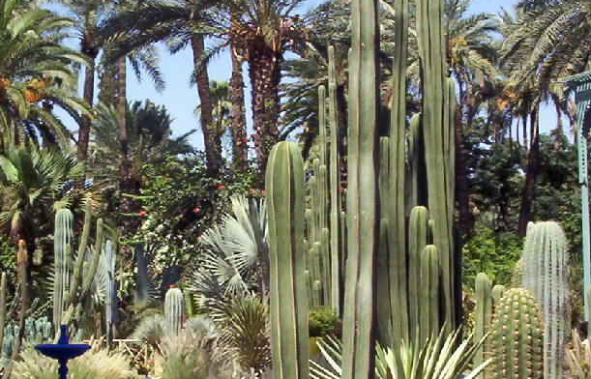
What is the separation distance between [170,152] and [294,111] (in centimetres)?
832

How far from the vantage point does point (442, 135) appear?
8.51m

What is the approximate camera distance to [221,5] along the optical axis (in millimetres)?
22757

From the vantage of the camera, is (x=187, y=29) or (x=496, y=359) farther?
(x=187, y=29)

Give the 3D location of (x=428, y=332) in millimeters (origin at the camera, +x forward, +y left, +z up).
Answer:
(7743, -904, -967)

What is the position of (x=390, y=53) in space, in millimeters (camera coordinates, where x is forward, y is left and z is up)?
(25495, -2100, 3009)

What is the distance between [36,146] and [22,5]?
5.29 m

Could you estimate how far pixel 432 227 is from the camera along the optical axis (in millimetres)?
8162

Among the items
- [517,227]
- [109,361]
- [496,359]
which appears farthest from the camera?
[517,227]

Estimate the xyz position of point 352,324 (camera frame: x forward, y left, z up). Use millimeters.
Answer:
(5849, -292, -691)

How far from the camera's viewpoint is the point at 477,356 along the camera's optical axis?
294 inches

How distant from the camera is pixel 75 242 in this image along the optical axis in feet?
83.2

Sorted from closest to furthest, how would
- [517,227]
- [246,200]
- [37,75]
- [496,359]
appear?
1. [496,359]
2. [246,200]
3. [37,75]
4. [517,227]

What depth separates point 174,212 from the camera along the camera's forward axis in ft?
86.2

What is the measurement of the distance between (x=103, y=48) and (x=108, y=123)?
33.3 ft

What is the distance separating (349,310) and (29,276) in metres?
20.9

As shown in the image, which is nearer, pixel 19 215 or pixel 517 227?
pixel 19 215

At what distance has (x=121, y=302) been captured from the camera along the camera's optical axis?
26.2m

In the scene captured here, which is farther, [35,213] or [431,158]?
[35,213]

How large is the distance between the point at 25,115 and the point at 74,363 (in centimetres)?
1517

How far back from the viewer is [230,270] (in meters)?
20.2

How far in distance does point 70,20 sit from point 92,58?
3.75m

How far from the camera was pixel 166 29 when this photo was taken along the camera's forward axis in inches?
911
